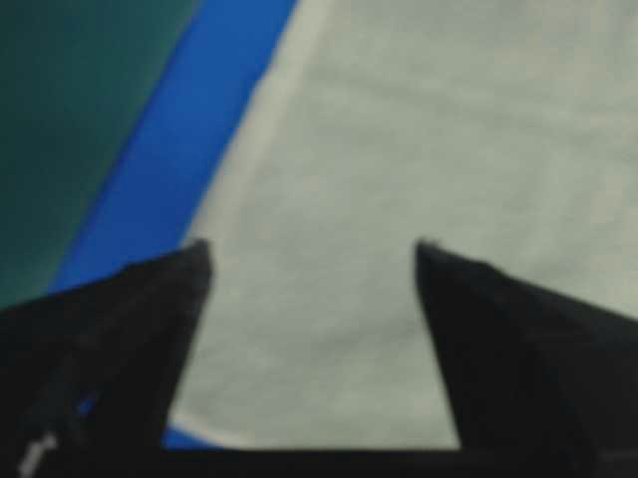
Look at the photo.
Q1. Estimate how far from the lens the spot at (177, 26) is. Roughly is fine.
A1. About 33 cm.

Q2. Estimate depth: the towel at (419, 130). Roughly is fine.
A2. 31 cm, roughly.

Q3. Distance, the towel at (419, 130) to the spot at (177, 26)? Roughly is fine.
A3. 14 cm

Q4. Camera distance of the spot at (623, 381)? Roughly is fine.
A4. Around 9 cm.

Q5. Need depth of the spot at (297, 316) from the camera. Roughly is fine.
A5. It's 30 cm away.

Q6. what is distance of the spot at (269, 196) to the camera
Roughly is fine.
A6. The camera is 31 cm from the spot at (269, 196).

